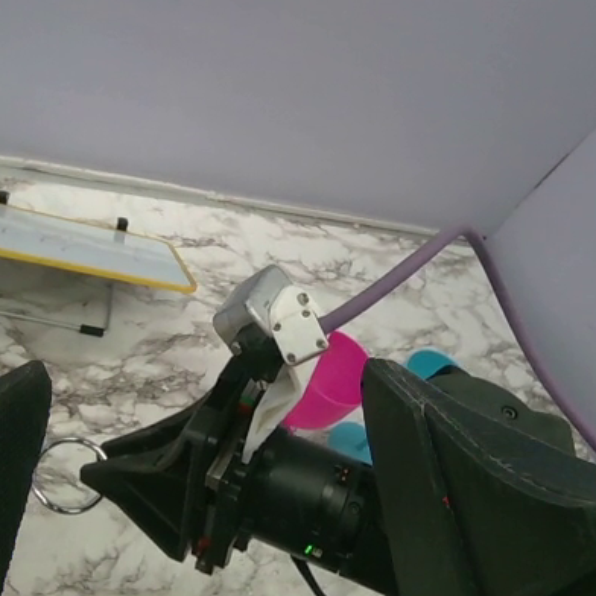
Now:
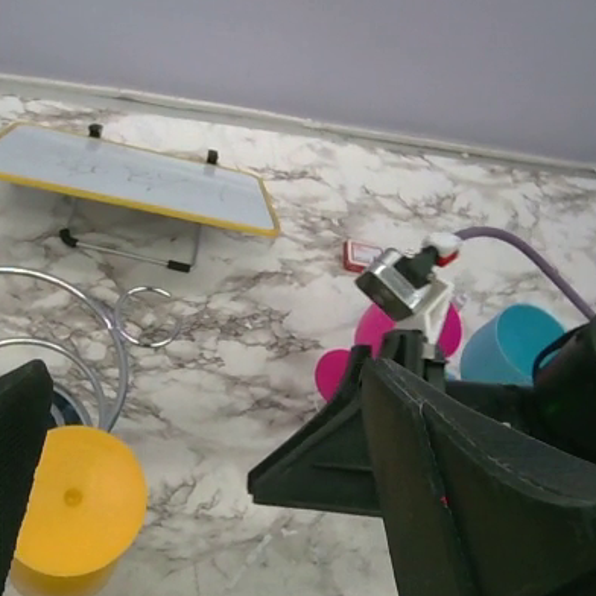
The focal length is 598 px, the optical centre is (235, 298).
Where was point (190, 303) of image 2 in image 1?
[105, 367]
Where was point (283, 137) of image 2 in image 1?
[189, 207]
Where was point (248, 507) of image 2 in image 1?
[175, 575]
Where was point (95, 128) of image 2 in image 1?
[1, 194]
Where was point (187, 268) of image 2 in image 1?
[100, 332]
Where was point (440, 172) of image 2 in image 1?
[335, 240]
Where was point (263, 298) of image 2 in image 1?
[179, 360]
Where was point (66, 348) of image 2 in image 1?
out of view
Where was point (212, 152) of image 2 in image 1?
[121, 220]
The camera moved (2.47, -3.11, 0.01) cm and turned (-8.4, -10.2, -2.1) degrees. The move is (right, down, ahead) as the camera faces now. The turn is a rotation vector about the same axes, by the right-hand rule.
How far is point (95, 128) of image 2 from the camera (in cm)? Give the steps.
Same point in image 1: (1, 194)
Lens distortion: small
Corrected for the turn = (1, 194) rotated by (8.4, 10.2, 2.1) degrees = (116, 102)
Parallax in y = 102 - 128 = -26 px
Pixels from centre = 102 - 298 = -196 px
Depth = (focal length * move down - pixels from centre * move ahead) / parallax = (598 * (-3.11) - (-196) * 0.01) / (-26) = (-1859.78 - (-1.96)) / (-26) = -1857.82 / (-26) = 71.5 cm
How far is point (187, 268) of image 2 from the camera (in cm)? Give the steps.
Same point in image 1: (100, 332)
Lens distortion: small
Corrected for the turn = (100, 332) rotated by (8.4, 10.2, 2.1) degrees = (209, 241)
Parallax in y = 241 - 268 = -27 px
Pixels from centre = 241 - 298 = -57 px
Depth = (focal length * move down - pixels from centre * move ahead) / parallax = (598 * (-3.11) - (-57) * 0.01) / (-27) = (-1859.78 - (-0.57)) / (-27) = -1859.21 / (-27) = 68.9 cm
